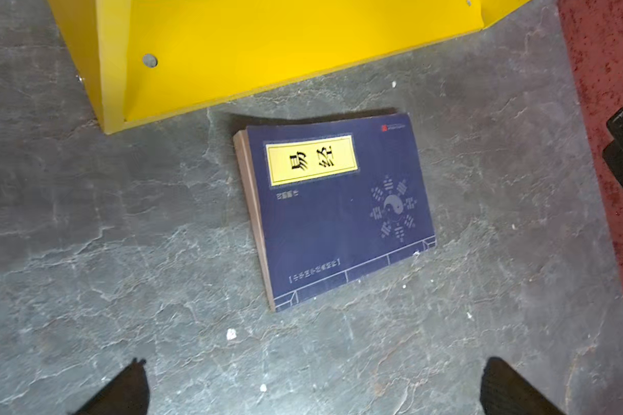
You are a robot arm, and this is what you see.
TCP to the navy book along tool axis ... 210 millimeters
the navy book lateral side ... Right
